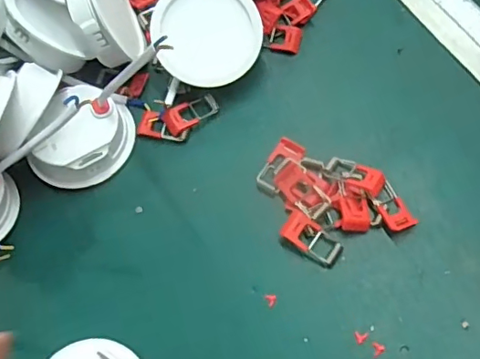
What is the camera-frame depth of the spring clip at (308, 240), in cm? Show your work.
Edge pixels: (286, 220), (337, 259)
Real span across the view ≈ 3.8 cm
Span in the image = √((337 - 286)² + (259 - 220)²) = 64 px
Focal length ≈ 540 px
Depth = focal length × real span / span in the image = 540 × 3.8 / 64 = 32.1 cm
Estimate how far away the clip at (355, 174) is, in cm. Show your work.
Edge pixels: (330, 160), (383, 188)
Real span across the view ≈ 3.7 cm
Span in the image = √((383 - 330)² + (188 - 160)²) = 60 px
Depth = focal length × real span / span in the image = 540 × 3.7 / 60 = 33.3 cm
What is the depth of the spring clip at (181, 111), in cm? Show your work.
Edge pixels: (164, 129), (213, 97)
Real span across the view ≈ 4.0 cm
Span in the image = √((213 - 164)² + (129 - 97)²) = 59 px
Depth = focal length × real span / span in the image = 540 × 4.0 / 59 = 36.6 cm
